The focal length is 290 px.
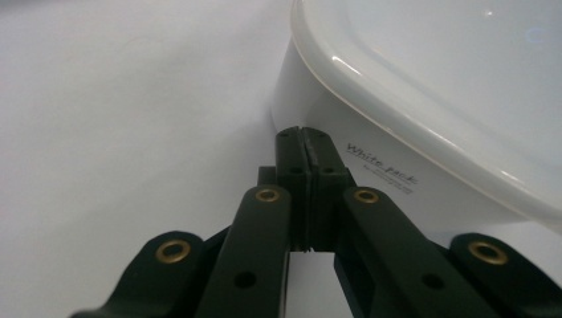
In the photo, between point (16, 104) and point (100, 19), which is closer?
point (16, 104)

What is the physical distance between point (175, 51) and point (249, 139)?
0.188 feet

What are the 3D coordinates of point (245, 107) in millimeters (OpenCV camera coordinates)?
(-17, -24, 136)

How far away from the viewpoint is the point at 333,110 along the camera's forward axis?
93 millimetres

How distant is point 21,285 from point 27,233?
16 millimetres

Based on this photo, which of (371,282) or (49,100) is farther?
(49,100)

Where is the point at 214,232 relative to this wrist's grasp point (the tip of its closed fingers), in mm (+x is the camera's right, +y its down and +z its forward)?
(-36, 27, 2)

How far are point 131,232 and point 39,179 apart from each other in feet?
0.128

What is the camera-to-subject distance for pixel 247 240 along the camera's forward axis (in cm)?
6.0

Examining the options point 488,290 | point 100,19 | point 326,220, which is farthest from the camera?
point 100,19

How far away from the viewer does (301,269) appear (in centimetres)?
10.4

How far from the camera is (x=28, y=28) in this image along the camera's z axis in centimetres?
12.5

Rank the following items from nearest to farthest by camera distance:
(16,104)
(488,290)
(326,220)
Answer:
(488,290)
(326,220)
(16,104)

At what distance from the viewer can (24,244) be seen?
0.096 metres

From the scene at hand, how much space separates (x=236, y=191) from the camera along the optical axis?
12.1cm

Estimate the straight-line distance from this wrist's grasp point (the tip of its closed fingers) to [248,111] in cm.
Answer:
4.3

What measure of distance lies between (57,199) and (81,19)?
0.086 meters

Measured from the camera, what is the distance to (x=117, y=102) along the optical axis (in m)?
0.123

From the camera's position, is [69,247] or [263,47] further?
[263,47]

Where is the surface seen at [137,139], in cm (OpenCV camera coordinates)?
(-6.0, -0.8, 11.9)

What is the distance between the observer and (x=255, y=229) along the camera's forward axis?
0.063 metres

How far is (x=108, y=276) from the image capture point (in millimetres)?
99

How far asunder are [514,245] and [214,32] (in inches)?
7.36

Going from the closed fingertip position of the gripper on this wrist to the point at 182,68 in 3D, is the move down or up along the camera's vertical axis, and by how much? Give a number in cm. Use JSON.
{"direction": "up", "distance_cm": 4.5}

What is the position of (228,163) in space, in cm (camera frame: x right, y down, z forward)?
(-2.3, 0.2, 12.4)

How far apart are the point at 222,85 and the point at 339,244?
94 mm

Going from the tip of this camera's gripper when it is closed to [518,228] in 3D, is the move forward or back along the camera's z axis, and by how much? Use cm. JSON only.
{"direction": "forward", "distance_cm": 3.7}
